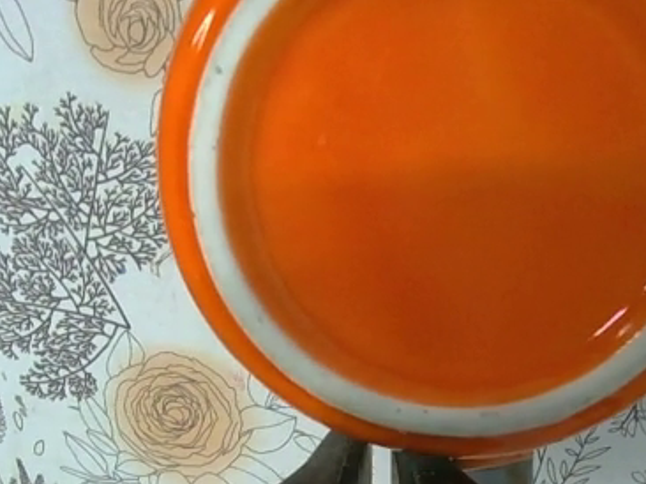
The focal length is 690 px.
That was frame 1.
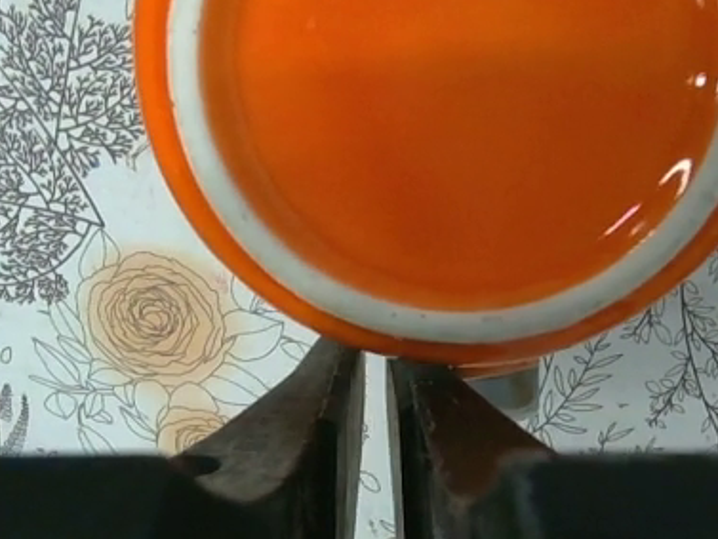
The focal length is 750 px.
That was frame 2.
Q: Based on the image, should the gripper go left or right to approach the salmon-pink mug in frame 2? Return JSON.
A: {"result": "right"}
